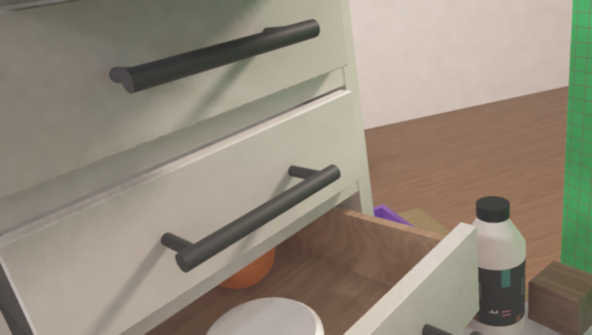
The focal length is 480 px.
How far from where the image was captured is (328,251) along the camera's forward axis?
442 millimetres

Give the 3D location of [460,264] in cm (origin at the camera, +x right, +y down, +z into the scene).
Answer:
(11.1, 6.6, 32.1)

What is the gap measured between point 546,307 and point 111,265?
41.7cm

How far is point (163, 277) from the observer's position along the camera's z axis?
0.27 m

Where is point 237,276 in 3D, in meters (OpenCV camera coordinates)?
(-0.050, 0.092, 0.403)

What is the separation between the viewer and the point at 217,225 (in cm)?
29.0

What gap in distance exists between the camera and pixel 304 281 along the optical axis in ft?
1.40

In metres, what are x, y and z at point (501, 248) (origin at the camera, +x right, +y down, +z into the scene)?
(0.190, 0.075, 0.440)

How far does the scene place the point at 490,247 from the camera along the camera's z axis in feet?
1.45

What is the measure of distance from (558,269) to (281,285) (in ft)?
0.94

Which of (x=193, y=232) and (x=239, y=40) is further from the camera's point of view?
(x=193, y=232)

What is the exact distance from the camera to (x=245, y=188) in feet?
0.99

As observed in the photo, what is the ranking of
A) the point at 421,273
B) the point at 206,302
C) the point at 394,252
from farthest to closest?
the point at 206,302 > the point at 394,252 > the point at 421,273

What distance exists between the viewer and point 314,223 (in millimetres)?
441

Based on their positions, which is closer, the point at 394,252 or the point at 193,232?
the point at 193,232

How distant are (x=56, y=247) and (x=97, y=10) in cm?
11.2

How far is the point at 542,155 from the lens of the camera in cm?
262.5

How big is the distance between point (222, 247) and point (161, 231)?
3.8cm

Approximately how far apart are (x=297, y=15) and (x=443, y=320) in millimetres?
224

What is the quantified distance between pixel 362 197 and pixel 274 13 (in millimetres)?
184

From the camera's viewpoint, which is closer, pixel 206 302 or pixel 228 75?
pixel 228 75

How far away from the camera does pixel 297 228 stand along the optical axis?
36.0 centimetres

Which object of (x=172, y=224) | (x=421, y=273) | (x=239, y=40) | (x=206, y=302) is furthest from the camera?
(x=206, y=302)
